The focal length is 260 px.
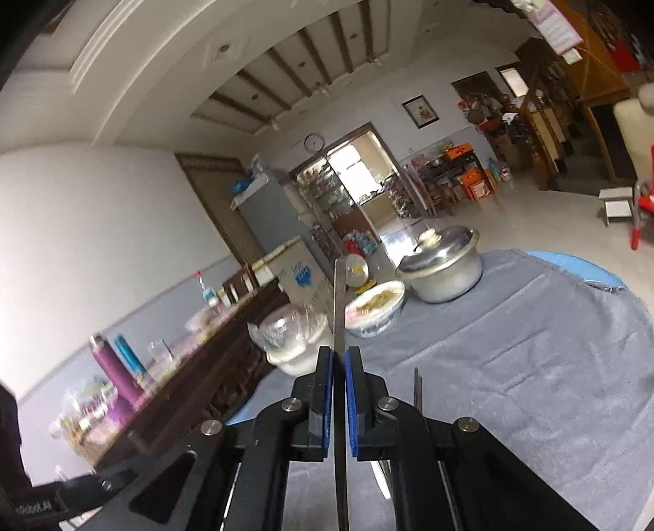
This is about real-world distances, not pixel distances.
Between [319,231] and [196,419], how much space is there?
10.289 ft

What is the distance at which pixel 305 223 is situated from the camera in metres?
3.141

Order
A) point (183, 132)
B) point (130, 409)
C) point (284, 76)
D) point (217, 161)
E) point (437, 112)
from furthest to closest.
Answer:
point (437, 112) → point (217, 161) → point (284, 76) → point (183, 132) → point (130, 409)

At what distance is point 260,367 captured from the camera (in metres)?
0.760

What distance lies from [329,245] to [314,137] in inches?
90.93

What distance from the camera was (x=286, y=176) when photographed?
11.272 ft

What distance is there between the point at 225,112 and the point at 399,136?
2951mm

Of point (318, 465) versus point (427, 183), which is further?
point (427, 183)

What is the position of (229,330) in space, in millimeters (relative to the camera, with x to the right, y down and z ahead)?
(-295, 191, 723)

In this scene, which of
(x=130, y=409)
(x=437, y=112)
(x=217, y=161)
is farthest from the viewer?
(x=437, y=112)

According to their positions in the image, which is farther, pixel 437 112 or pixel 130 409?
pixel 437 112

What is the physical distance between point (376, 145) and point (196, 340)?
4.646m

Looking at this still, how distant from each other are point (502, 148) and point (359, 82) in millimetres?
2786

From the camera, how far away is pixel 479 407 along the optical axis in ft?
0.820

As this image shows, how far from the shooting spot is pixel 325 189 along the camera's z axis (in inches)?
185.56

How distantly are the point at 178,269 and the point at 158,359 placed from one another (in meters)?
1.335

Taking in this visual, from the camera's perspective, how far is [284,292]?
1.116 meters

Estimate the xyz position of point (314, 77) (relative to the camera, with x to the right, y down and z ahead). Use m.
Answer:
(-0.204, -2.726, 3.017)

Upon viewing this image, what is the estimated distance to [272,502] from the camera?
0.042 m

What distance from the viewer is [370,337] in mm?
590

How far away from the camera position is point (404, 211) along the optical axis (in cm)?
482.6

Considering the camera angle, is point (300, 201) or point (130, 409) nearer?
point (130, 409)

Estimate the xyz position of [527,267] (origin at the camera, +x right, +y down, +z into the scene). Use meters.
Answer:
(0.422, -0.004, 0.431)
